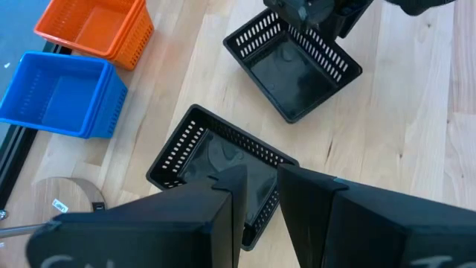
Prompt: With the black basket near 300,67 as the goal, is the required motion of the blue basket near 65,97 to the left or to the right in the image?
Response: right

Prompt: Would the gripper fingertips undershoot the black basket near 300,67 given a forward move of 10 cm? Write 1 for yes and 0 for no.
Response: 1

